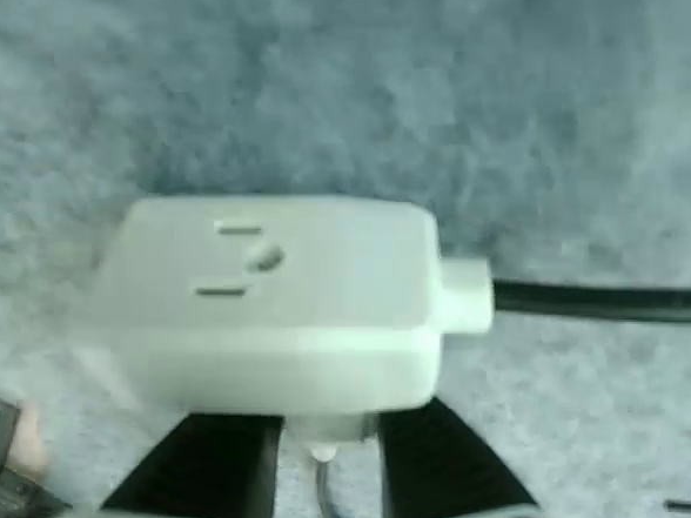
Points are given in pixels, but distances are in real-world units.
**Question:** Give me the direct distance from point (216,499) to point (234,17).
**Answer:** ~72 millimetres

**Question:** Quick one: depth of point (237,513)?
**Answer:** ~79 millimetres

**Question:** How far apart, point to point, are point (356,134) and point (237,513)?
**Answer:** ~62 millimetres

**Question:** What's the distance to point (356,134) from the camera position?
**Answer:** ~90 millimetres

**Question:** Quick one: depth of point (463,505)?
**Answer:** ~78 millimetres

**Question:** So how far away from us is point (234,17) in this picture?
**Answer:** ~80 millimetres

